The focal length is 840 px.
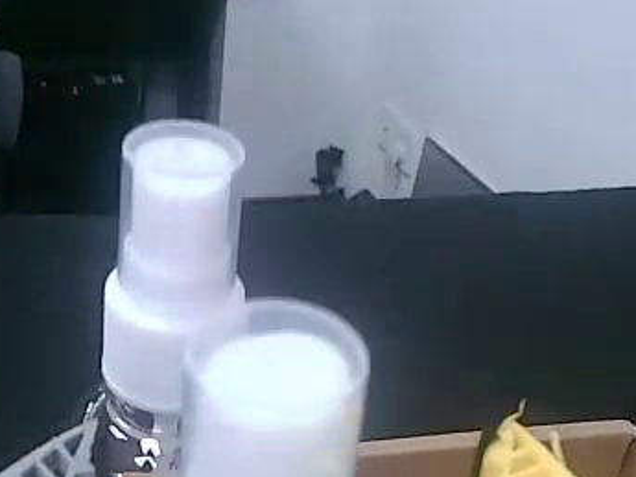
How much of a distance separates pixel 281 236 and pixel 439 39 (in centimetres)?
95.1

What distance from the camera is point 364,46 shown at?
5.275 ft

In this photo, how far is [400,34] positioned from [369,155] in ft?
0.824

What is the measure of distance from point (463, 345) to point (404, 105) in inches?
43.35

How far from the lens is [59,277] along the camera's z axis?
359 millimetres

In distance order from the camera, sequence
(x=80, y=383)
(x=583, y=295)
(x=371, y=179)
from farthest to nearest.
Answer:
(x=371, y=179)
(x=583, y=295)
(x=80, y=383)

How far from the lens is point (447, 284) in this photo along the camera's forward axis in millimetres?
407

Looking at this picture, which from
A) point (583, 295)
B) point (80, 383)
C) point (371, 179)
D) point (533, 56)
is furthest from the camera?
point (371, 179)

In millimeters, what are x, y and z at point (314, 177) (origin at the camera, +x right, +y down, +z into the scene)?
(-9, -126, 1763)

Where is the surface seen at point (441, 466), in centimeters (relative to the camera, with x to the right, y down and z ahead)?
(3.0, 5.6, 20.7)

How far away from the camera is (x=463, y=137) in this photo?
1.258 metres

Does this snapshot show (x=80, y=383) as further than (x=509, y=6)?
No

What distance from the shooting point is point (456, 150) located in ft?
4.182

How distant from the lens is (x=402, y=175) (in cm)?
147.1

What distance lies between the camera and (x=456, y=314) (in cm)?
38.5

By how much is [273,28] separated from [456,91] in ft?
1.717

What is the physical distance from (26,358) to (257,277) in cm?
11.8

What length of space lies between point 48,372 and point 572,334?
0.744ft

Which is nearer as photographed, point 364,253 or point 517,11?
point 364,253

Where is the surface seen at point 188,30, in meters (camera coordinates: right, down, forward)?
(-0.238, -0.383, 1.554)

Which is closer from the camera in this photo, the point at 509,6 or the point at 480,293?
the point at 480,293

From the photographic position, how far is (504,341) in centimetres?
37.2

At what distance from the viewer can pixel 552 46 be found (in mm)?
1052
